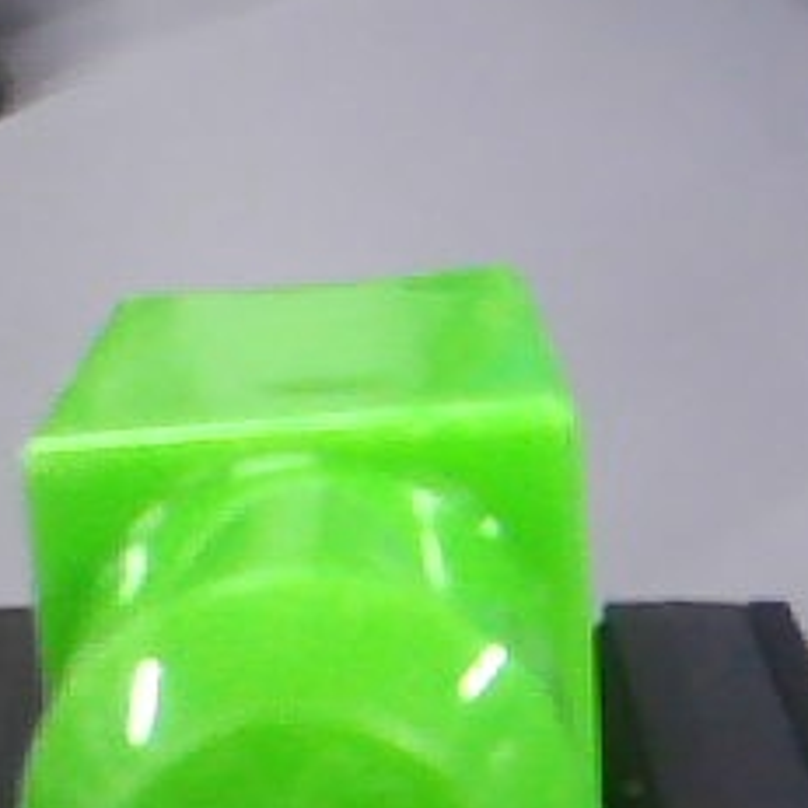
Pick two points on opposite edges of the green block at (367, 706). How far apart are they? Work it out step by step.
Real size ≈ 3.0 cm
Edge pixels: (50, 706), (596, 706)
Size in pixels = 596 − 50 = 546 px
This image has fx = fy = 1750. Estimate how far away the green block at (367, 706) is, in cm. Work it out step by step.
Depth = focal length × real size ÷ size in pixels = 1750 × 3.0 ÷ 546 = 9.6 cm
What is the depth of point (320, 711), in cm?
8.8
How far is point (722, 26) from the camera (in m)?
1.832
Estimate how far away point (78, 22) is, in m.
1.866
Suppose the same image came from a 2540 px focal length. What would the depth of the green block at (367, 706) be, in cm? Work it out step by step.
Depth = focal length × real size ÷ size in pixels = 2540 × 3.0 ÷ 546 = 14.0 cm
